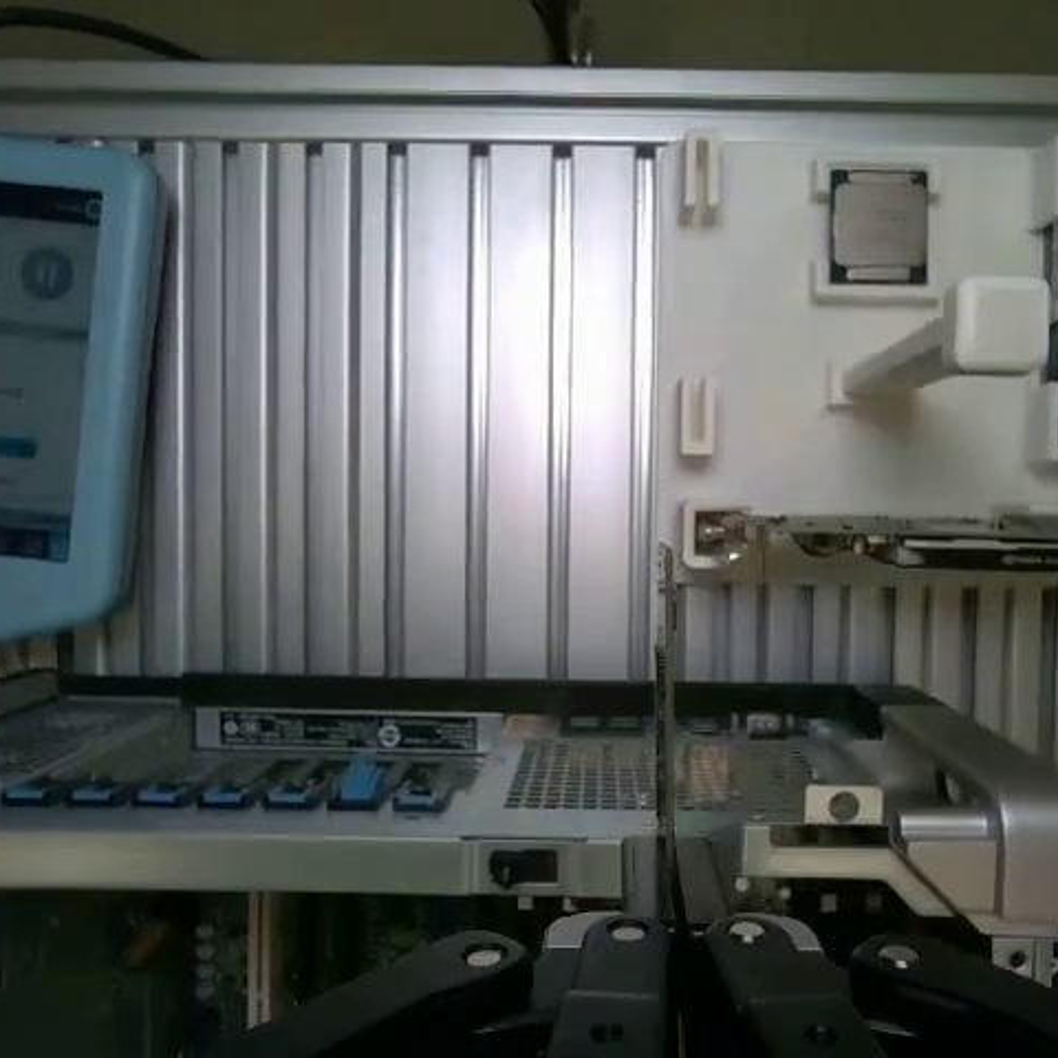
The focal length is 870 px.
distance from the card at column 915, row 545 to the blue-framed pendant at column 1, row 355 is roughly 402 mm
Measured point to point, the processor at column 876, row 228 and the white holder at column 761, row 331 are 68 mm apart.
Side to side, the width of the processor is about 44 mm.
